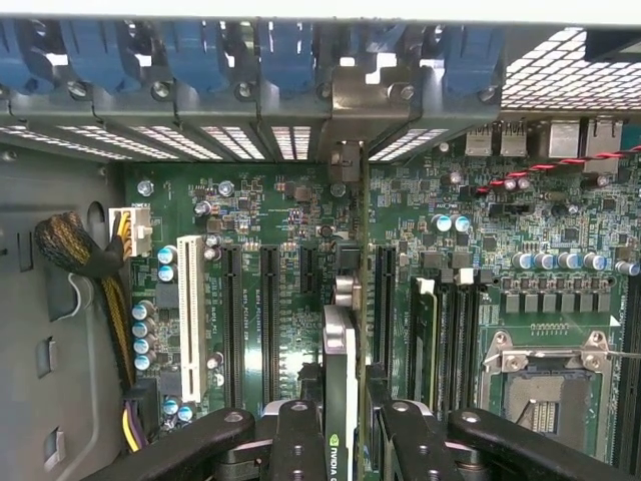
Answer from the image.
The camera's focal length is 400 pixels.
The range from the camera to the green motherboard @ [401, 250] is 21.3 cm.
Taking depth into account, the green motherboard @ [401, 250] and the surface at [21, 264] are 16.8 cm apart.
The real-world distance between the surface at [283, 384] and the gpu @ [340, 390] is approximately 8.5 cm.
